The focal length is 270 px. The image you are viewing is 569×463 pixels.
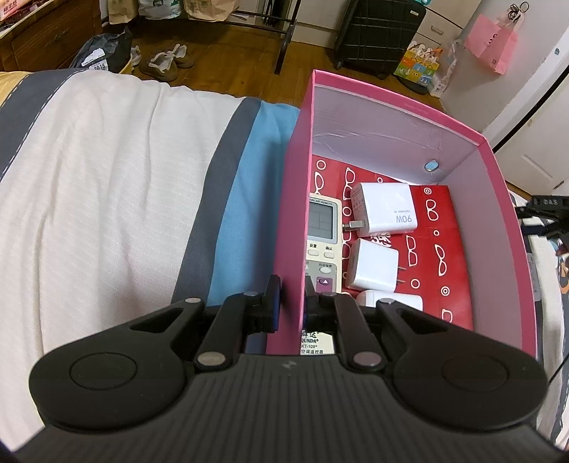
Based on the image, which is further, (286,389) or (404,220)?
(404,220)

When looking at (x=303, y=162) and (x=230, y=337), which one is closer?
(x=230, y=337)

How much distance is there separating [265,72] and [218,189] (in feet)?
3.348

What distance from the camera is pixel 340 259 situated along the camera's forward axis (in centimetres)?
21.6

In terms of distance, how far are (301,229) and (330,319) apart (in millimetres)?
53

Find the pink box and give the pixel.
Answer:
(299,214)

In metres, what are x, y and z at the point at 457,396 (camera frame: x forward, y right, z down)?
(0.041, 0.038, 0.039)

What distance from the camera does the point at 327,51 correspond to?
1.292 meters

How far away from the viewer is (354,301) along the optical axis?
0.094 m

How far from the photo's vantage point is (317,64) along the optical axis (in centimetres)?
119.5

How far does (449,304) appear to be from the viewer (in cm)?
22.3

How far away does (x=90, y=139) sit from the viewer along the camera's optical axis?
23.8 cm

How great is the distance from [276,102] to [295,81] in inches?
7.87

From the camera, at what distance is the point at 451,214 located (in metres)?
0.272

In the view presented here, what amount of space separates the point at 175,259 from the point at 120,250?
0.053 m

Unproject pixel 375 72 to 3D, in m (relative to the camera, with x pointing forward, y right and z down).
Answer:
(1.260, 0.477, -0.820)

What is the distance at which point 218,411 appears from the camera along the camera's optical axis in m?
0.043

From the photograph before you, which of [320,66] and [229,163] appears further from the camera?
[320,66]
